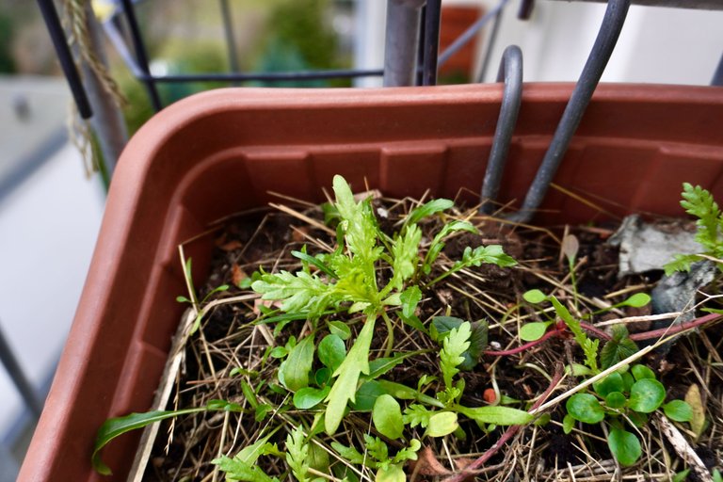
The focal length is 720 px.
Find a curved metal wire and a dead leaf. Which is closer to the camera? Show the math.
Curved metal wire: at (504, 124), depth ≈ 29.4 cm
Dead leaf: at (697, 409), depth ≈ 26.6 cm
Depths: 26.6 < 29.4
Answer: dead leaf
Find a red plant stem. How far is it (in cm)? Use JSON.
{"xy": [604, 335], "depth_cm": 27.8}
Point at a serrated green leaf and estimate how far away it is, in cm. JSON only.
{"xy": [348, 377], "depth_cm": 24.9}
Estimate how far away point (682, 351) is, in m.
0.283
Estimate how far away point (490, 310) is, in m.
0.302
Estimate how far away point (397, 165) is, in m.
0.317
